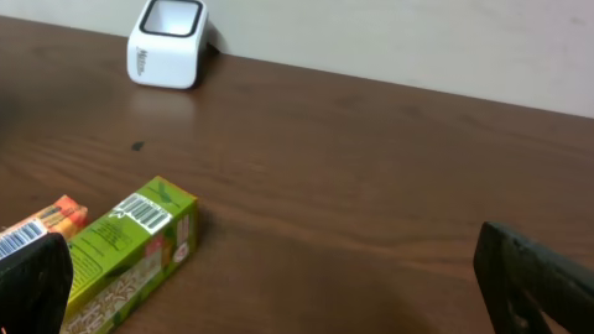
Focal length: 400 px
Prompt: From the tips of the fingers, how far is it to the green box at (133,248)?
A. 93 mm
B. 260 mm
C. 435 mm
D. 156 mm
Response: D

Prompt: Robot, how far forward along the approach axis is the barcode at (14,238) from your fingertips?
A. 102 mm
B. 148 mm
C. 70 mm
Response: A

Prompt: How far past the fingertips, in the pointing direction, is the orange packet at (61,218)?
A. 368 mm
B. 255 mm
C. 122 mm
D. 176 mm
Response: C

Prompt: Tell me whether the barcode at (14,238) is left or right of the end effector.
A. left
B. right
Response: A

